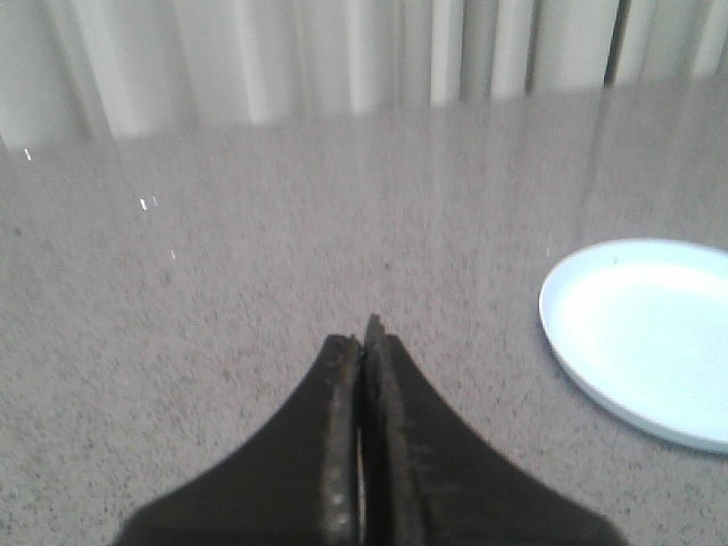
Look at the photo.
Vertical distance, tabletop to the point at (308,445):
0.21 m
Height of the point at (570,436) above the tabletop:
0.00 m
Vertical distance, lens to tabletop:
0.27 m
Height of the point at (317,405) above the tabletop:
0.20 m
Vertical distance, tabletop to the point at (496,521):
0.22 m
